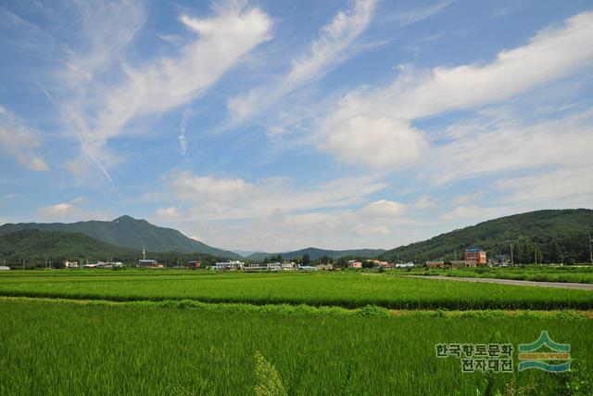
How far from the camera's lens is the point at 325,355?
747 cm

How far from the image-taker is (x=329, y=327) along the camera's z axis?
11.4 meters

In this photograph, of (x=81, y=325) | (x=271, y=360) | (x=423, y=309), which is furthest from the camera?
(x=423, y=309)

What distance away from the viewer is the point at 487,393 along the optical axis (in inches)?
148

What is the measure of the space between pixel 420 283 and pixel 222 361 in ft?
100

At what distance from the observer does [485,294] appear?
21875 mm

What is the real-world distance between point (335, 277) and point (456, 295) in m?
33.8

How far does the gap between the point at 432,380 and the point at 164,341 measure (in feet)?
20.9

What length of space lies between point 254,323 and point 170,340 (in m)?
3.50

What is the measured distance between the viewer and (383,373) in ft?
20.3

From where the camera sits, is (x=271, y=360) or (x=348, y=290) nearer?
(x=271, y=360)

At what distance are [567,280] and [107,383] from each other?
141 ft

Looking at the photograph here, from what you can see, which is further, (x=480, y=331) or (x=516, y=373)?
(x=480, y=331)

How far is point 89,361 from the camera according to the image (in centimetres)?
723

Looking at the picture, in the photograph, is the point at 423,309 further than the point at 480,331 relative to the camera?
Yes

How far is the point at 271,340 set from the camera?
904cm

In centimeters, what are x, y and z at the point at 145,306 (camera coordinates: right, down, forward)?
(-780, 558, 1964)

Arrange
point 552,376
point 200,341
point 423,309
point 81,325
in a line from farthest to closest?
point 423,309
point 81,325
point 200,341
point 552,376

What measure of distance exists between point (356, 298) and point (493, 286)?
13.2 m

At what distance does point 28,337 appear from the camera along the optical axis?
1027 cm

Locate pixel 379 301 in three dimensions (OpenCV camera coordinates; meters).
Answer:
(4.61, 5.77, 21.22)

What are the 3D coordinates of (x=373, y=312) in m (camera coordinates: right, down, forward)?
(3.49, 5.19, 17.22)

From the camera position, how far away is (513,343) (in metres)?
8.57
